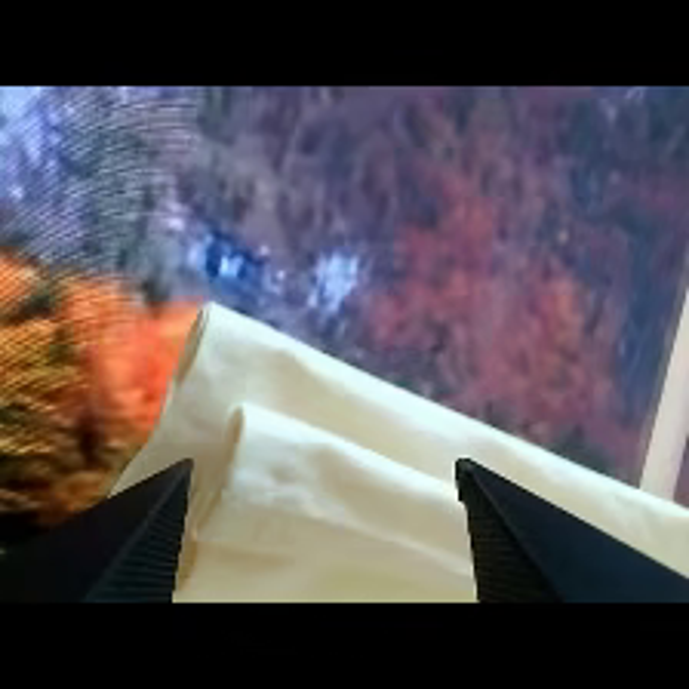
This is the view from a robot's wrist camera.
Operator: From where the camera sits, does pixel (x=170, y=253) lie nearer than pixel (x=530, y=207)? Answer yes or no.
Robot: Yes.
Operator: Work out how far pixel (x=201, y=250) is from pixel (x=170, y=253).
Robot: 0.4 inches.
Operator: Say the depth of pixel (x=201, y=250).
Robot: 9.3 inches.
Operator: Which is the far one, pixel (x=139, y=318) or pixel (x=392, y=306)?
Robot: Pixel (x=392, y=306).
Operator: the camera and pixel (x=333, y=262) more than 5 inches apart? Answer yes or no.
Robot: Yes.
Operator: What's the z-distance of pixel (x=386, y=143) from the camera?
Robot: 10.4 inches.
